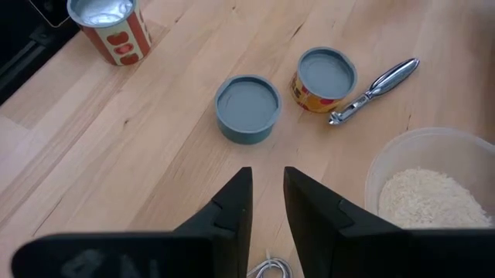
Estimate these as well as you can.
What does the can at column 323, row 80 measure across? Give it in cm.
Approx. 7.0 centimetres
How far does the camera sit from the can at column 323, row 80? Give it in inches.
Approx. 10.3 inches
